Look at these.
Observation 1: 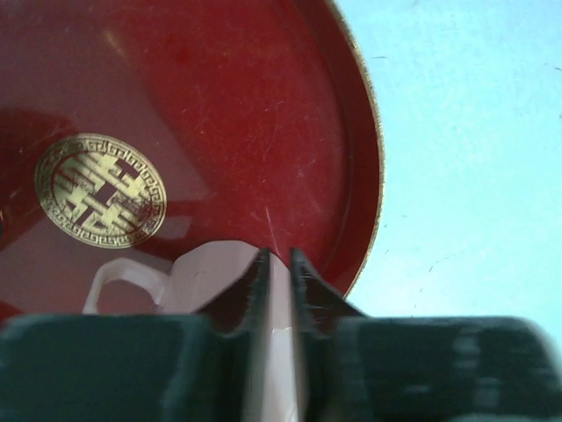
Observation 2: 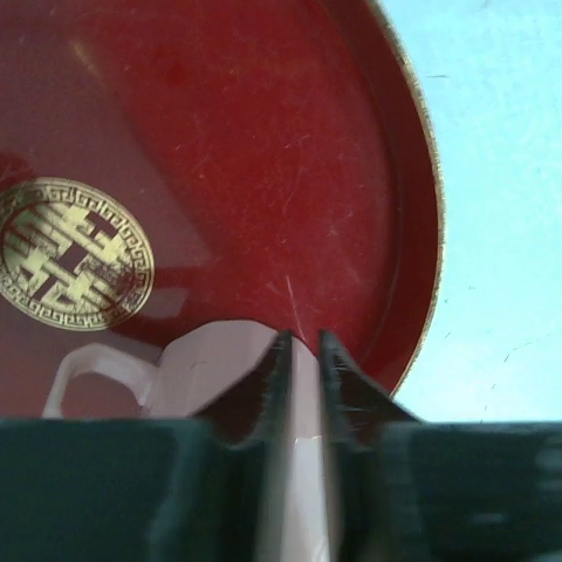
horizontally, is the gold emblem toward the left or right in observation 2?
left
